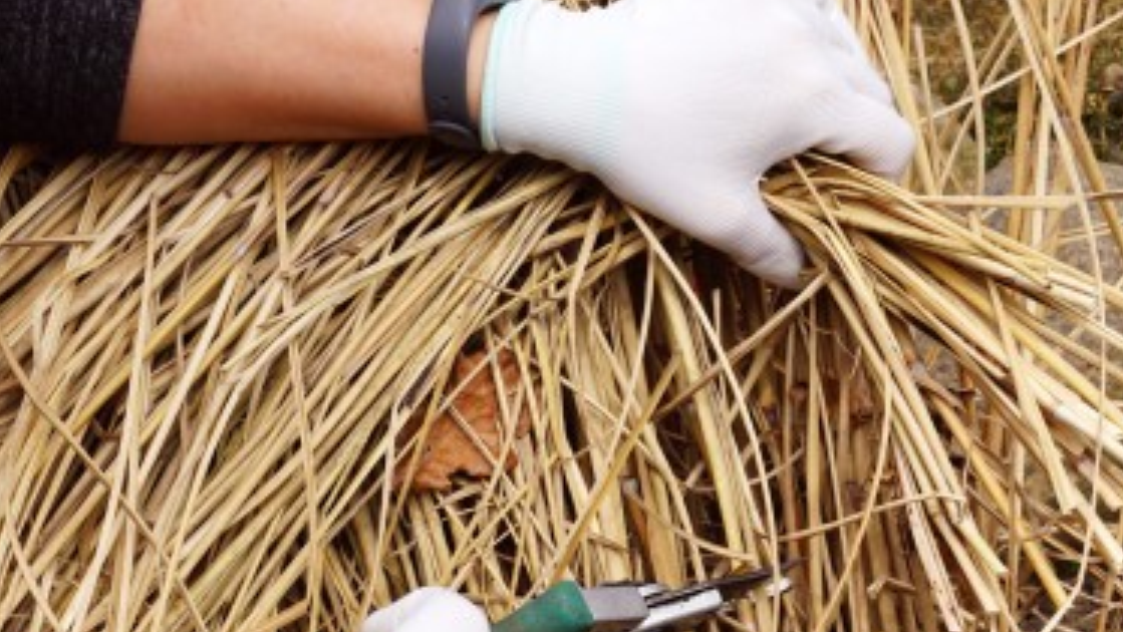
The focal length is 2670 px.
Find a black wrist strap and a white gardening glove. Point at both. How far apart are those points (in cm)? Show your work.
Black wrist strap: pixel (453, 55), depth ≈ 104.6 cm
White gardening glove: pixel (693, 97), depth ≈ 103.3 cm
Difference across the image ≈ 9.5 cm
Depth difference = 104.6 - 103.3 = 1.3 cm
Straight-line distance = √(difference across the image² + depth difference²) = √(9.5² + 1.3²) = 9.6 cm
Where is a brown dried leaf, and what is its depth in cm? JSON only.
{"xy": [471, 425], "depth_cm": 105.8}
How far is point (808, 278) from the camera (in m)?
1.052
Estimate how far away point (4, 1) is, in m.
1.019
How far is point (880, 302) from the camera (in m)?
1.040
